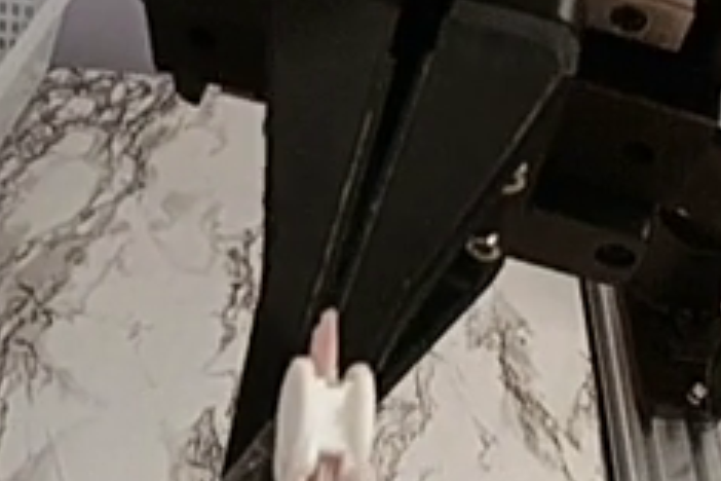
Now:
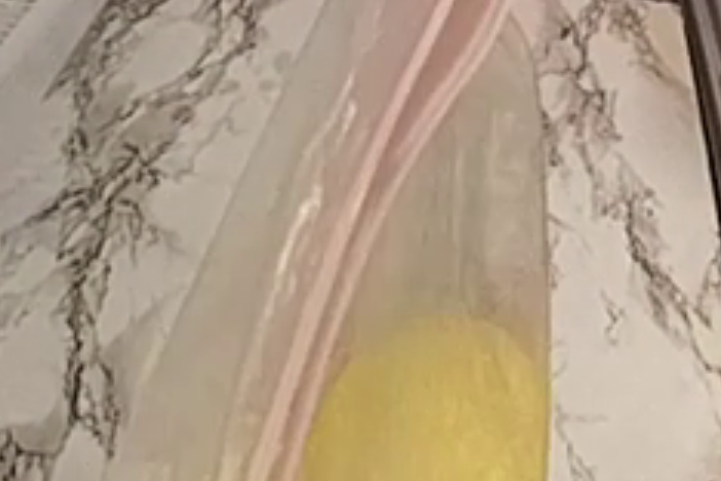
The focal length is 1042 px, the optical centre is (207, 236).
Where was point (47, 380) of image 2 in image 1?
out of view
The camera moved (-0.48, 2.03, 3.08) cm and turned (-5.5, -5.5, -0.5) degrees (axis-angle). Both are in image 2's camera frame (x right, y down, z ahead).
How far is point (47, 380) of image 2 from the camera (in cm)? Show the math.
Match in image 1: out of view, so can't triangulate
Depth by eye ≈ 47.4 cm
